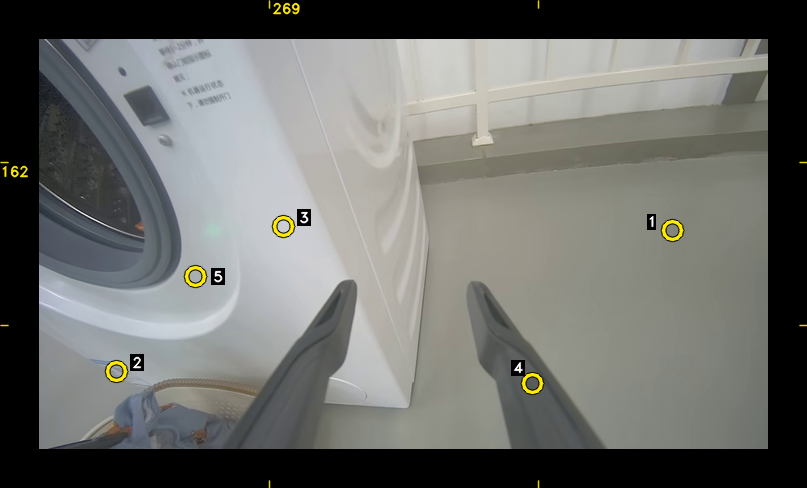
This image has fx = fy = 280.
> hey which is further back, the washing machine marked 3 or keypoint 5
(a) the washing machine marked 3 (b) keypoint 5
b
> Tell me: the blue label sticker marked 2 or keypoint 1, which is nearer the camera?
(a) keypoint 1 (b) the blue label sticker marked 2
b
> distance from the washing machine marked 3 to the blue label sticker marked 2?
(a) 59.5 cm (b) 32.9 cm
a
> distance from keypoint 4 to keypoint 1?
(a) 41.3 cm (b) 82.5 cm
b
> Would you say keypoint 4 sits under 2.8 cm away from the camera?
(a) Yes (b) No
b
